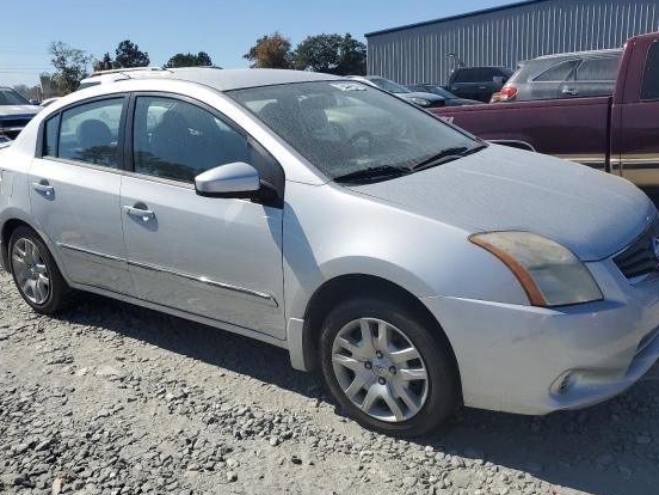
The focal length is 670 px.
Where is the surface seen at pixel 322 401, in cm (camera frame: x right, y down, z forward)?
(-3, 80, 349)

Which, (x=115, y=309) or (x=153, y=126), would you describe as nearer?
(x=153, y=126)

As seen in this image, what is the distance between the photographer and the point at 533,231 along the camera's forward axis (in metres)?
2.77

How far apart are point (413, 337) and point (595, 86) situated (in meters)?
8.45

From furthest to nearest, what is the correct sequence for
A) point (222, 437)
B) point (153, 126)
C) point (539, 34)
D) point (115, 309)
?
point (539, 34), point (115, 309), point (153, 126), point (222, 437)

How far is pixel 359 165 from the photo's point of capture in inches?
132

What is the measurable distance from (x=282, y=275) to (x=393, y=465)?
1004mm

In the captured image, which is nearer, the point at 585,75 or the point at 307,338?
the point at 307,338

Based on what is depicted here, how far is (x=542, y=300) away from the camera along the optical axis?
2.61 metres

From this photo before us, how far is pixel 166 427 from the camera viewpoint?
10.9 feet

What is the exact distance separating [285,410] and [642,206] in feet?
6.79

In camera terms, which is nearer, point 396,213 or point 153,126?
point 396,213

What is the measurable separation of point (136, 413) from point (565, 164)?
2.76 meters

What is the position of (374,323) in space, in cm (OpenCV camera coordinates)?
(20, 34, 299)

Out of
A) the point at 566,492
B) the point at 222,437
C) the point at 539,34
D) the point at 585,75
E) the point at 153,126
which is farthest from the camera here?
the point at 539,34

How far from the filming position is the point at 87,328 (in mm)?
4691

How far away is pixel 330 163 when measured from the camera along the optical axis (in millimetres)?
3296

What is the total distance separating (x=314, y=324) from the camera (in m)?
3.22

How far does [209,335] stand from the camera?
442 centimetres

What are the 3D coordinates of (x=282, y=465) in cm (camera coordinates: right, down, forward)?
(-21, 96, 295)

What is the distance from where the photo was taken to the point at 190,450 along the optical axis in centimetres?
311

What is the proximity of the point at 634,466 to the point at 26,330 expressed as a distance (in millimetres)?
3914

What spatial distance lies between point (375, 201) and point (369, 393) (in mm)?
888
